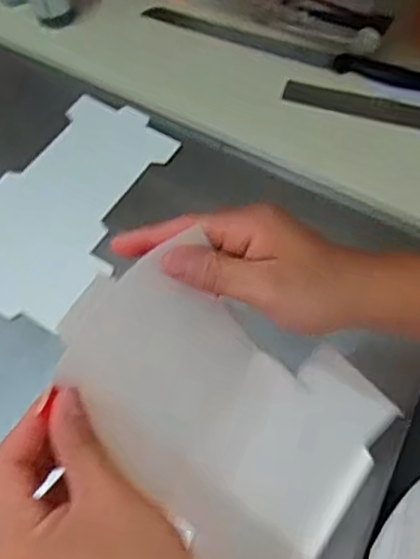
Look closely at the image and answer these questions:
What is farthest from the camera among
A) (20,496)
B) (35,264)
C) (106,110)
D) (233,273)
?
(106,110)

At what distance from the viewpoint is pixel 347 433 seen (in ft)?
1.559

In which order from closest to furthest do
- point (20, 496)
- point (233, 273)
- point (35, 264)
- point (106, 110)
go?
1. point (20, 496)
2. point (233, 273)
3. point (35, 264)
4. point (106, 110)

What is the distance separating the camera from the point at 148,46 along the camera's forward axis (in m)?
0.786

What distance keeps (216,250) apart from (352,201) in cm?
39.7

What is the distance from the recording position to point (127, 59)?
2.537 ft

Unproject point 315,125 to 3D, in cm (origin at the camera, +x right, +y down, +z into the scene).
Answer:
(11.7, -17.3, 72.2)

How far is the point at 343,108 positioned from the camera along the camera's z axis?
0.729 m

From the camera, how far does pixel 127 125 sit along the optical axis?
0.740 meters

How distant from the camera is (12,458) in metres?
0.293

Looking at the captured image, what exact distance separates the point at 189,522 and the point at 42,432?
0.449ft

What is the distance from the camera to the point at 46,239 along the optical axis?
2.255 feet

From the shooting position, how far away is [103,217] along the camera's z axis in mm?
698

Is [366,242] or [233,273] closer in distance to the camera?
[233,273]

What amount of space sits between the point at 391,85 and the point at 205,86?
0.693 feet

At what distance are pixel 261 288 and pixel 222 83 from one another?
1.525 ft

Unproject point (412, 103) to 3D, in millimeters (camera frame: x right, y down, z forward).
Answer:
(228, -199, 721)

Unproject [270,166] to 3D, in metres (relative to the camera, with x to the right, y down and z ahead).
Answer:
(0.067, -0.126, 0.722)

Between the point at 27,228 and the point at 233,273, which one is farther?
the point at 27,228

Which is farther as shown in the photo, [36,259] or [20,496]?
[36,259]

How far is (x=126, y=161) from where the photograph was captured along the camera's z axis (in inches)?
28.28

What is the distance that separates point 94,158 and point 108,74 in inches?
4.65

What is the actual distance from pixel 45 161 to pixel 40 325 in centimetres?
19.0
